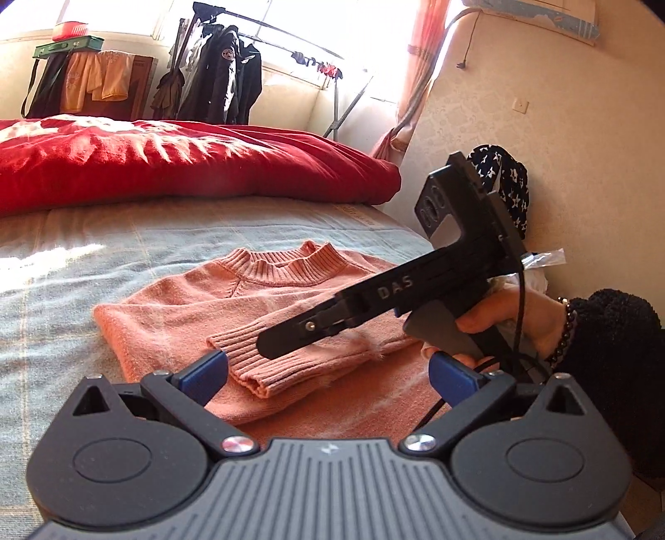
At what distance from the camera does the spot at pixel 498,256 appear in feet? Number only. 0.6
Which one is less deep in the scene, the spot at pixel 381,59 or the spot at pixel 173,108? spot at pixel 173,108
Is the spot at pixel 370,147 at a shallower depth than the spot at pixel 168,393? no
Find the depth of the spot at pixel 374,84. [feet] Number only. 6.5
